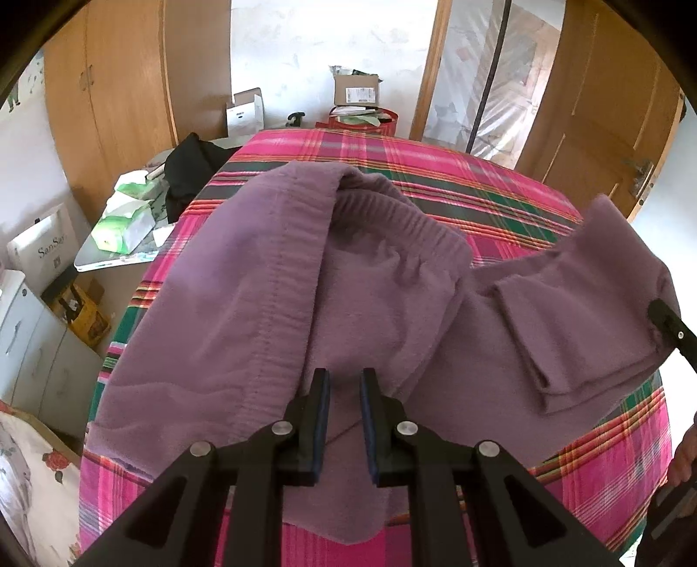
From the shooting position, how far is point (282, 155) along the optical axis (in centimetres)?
36.9

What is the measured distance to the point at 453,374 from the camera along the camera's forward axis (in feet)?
0.452

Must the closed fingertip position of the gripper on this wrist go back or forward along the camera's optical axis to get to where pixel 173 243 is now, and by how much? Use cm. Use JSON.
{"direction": "forward", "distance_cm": 10.9}

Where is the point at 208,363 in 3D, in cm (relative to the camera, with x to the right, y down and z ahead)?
(-7.0, 2.9, 12.2)

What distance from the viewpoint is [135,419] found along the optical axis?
98mm

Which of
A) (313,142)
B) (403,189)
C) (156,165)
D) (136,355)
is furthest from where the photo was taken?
(156,165)

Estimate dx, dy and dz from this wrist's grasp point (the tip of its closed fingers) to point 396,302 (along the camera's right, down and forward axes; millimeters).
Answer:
(25, -37, 4)

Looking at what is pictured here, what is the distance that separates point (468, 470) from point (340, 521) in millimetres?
71

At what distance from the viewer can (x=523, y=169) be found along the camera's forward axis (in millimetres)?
1299

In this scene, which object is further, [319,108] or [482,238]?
[319,108]

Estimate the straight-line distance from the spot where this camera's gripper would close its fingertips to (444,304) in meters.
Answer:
0.063

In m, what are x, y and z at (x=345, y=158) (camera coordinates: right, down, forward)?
(-0.001, -0.227, 0.371)

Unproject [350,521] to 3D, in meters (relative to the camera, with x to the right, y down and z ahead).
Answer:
(0.002, 0.097, 0.092)

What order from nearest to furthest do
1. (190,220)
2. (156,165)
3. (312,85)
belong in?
1. (190,220)
2. (156,165)
3. (312,85)

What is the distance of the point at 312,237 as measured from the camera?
13.0 centimetres

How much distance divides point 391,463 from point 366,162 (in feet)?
1.336

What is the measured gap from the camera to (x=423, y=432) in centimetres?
7.4

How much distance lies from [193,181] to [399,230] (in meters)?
0.522

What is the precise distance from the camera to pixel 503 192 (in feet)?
1.266

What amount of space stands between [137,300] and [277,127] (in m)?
1.308

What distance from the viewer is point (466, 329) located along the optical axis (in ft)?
0.490

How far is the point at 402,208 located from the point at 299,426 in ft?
0.410

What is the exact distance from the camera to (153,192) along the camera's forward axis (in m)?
0.474

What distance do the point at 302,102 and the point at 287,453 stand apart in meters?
1.429

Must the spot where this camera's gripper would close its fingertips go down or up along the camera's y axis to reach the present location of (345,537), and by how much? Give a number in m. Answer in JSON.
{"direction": "down", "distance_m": 0.072}

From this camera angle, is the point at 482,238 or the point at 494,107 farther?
the point at 494,107

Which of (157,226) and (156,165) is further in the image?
(156,165)
